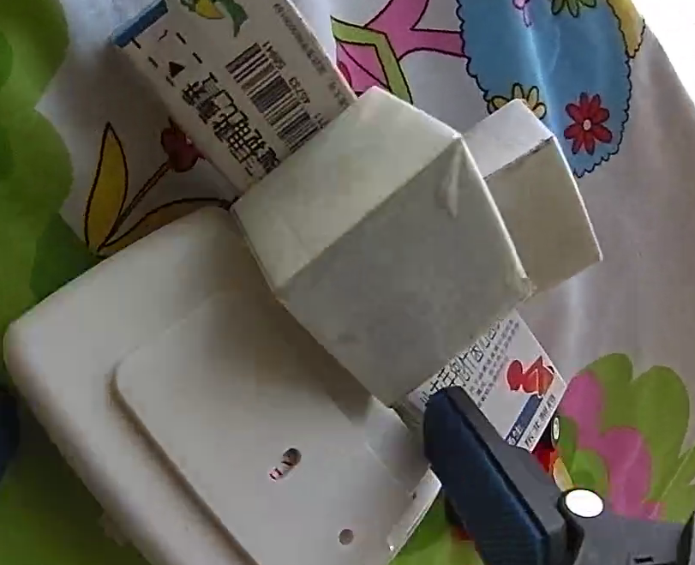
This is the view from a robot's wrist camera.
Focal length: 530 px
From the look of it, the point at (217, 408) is 9.3 centimetres from the camera.
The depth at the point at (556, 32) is 17.0 centimetres.
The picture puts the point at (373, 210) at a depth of 8.4 centimetres.
